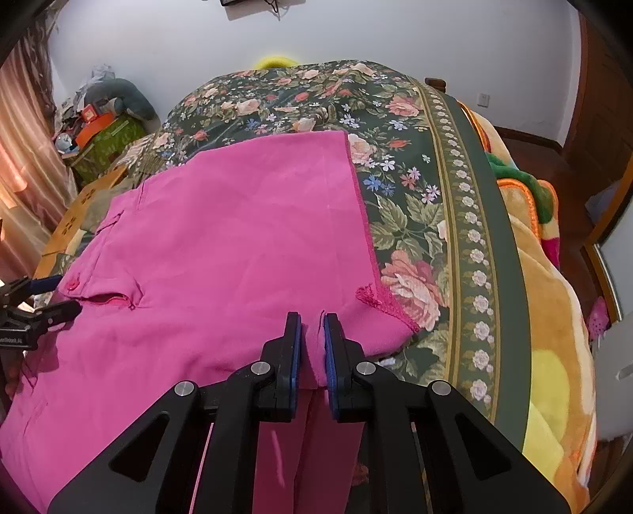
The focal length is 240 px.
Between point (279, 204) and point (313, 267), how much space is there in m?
0.07

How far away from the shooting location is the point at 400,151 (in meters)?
0.22

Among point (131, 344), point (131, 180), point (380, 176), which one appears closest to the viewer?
point (131, 344)

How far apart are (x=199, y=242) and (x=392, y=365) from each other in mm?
167

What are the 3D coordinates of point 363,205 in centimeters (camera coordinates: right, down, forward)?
(4.1, -4.4, 18.0)

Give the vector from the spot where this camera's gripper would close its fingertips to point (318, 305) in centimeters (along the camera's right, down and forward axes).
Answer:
(0.4, -1.2, 0.7)

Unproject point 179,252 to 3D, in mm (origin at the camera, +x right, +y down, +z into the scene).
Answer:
(-108, -7, 182)

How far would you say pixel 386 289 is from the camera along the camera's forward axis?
5.68 inches

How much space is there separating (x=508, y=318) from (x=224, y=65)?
156.1 centimetres

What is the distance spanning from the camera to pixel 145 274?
0.17 m

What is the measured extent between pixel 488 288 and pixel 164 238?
26.1 cm

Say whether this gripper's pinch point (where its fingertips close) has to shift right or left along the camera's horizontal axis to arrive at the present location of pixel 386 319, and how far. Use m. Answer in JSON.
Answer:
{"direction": "right", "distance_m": 0.042}

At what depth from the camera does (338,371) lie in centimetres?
7.7

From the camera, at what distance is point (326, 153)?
0.719 ft

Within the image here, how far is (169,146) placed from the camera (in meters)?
0.47

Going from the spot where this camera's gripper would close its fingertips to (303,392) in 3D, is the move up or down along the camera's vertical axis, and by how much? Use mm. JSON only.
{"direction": "down", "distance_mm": 27}

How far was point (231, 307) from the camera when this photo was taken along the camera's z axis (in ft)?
0.46

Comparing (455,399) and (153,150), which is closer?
(455,399)

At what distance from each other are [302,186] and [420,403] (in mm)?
181

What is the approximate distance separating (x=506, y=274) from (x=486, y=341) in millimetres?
56

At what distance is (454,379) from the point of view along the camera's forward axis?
0.11m

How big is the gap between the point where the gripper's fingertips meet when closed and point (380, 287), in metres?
0.05

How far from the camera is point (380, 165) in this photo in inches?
8.08

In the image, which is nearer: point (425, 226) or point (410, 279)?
point (410, 279)

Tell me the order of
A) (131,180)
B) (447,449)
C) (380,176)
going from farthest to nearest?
(131,180) → (380,176) → (447,449)

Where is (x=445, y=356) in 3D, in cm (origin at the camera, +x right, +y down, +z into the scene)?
(7.8, 5.4, 11.7)

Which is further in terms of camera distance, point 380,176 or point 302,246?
point 380,176
